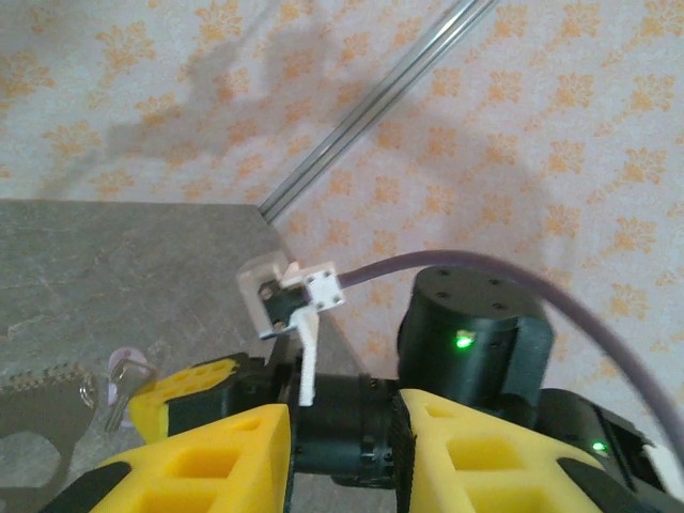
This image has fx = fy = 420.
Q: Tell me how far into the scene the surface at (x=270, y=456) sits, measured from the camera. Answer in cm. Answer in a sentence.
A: The estimated depth of the surface at (x=270, y=456) from the camera is 7.3cm.
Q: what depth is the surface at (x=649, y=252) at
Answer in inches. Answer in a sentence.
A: The surface at (x=649, y=252) sits 22.4in from the camera.
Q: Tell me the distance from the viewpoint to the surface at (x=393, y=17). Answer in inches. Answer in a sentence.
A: The surface at (x=393, y=17) lies at roughly 22.9in from the camera.
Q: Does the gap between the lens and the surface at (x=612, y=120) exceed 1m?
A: no
